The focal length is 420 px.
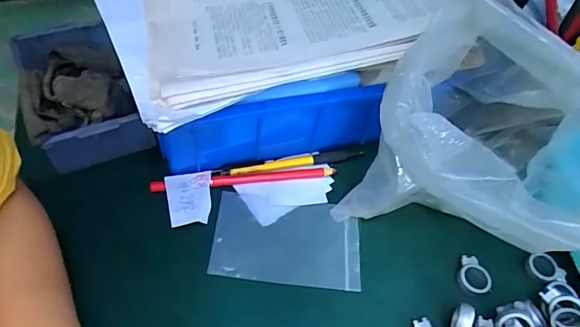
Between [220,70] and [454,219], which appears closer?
[220,70]

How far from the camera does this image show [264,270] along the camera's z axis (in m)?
0.345

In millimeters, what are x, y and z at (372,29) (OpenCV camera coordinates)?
(67, -108, 343)

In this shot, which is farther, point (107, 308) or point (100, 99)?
point (100, 99)

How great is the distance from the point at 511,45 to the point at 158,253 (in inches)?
12.42

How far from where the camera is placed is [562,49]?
0.862 ft

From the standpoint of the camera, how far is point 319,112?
380 mm

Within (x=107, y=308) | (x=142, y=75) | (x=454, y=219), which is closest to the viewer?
(x=107, y=308)

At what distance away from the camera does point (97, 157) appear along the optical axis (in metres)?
0.387

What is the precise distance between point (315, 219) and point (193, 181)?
115mm

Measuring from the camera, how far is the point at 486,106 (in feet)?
1.236

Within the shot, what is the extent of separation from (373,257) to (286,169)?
0.113 meters

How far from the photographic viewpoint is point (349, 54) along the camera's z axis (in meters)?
0.330

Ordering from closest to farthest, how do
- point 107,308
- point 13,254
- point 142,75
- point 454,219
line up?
point 13,254, point 107,308, point 142,75, point 454,219

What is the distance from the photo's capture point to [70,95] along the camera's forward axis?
359 millimetres

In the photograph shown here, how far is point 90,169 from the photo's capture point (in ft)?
1.271

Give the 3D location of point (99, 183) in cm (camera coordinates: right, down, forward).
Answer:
(-17.0, 1.8, 37.7)

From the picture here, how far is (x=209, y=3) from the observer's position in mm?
398

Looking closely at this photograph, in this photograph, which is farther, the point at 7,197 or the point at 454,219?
the point at 454,219

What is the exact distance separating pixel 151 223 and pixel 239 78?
5.70 inches

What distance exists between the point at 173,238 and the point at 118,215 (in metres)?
0.052

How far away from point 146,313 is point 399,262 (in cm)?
20.7

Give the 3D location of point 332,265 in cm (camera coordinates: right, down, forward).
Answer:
(3.5, 8.5, 35.4)
